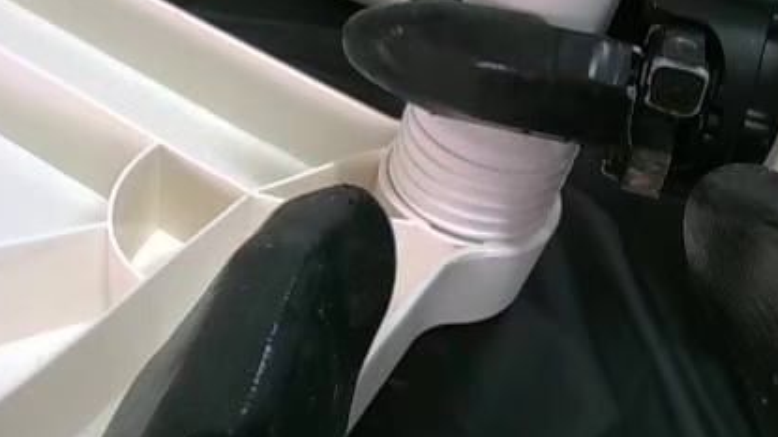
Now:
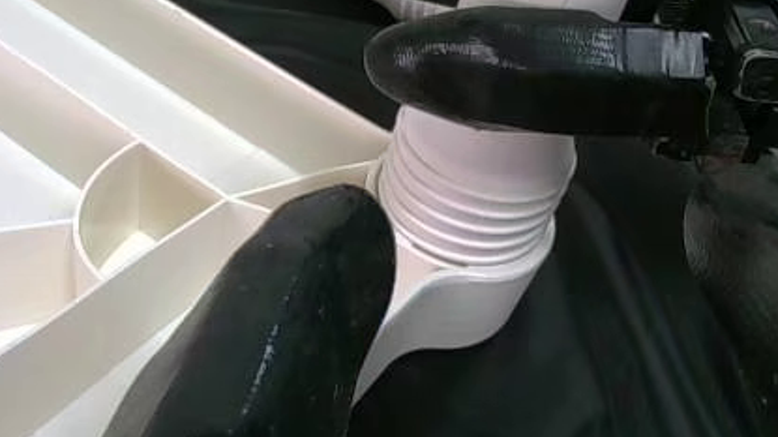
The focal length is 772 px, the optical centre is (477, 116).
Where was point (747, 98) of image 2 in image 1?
moved
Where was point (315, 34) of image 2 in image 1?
[315, 45]
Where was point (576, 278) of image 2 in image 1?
[587, 288]
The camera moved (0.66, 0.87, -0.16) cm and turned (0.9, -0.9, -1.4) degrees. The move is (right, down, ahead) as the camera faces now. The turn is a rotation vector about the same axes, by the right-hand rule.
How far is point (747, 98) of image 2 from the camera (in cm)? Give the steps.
Same point in image 1: it moved, so can't triangulate
Depth ≈ 15.3 cm
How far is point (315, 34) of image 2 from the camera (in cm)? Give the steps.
Same point in image 1: (315, 45)
Lens distortion: small
Without the rotation = (315, 45) rotated by (-0.9, 0.9, 1.4) degrees = (329, 54)
Disparity in y = 54 − 34 = 20 px
Pixels from centre = 54 − 116 = -62 px
Depth = (focal length × move down − pixels from centre × move ahead) / disparity = (772 × 0.87 − (-62) × (-0.16)) / 20 = (671.64 − 9.92) / 20 = 661.72 / 20 = 33.1 cm
